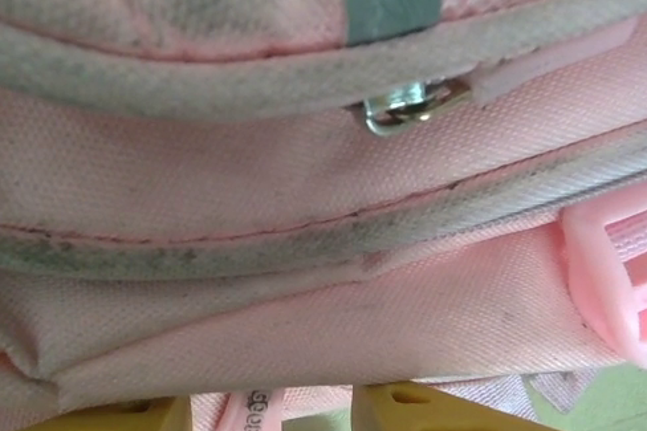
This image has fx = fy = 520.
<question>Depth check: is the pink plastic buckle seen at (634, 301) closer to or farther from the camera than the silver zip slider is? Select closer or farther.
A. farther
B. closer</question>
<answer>A. farther</answer>
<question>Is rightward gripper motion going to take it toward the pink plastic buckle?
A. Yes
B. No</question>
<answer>A. Yes</answer>
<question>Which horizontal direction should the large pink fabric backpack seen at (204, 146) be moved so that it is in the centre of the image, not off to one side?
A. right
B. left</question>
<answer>A. right</answer>
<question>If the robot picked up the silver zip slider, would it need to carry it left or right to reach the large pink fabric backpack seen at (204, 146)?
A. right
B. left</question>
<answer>B. left</answer>
